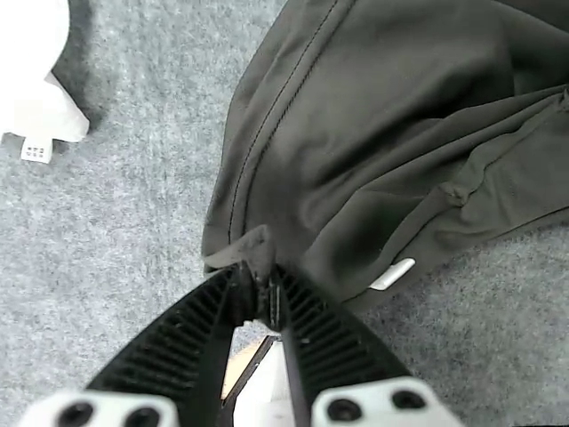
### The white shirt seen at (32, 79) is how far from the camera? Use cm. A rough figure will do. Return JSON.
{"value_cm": 19}

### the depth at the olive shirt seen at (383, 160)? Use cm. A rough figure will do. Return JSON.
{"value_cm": 19}

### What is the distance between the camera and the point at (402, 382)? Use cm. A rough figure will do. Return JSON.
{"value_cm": 8}

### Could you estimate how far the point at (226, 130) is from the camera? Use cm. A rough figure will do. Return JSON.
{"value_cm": 20}

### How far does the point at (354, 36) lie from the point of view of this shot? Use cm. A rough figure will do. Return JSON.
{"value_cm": 19}

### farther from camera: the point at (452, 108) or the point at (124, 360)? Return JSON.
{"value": "point at (452, 108)"}

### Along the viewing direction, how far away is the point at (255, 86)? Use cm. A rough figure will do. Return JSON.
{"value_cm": 19}

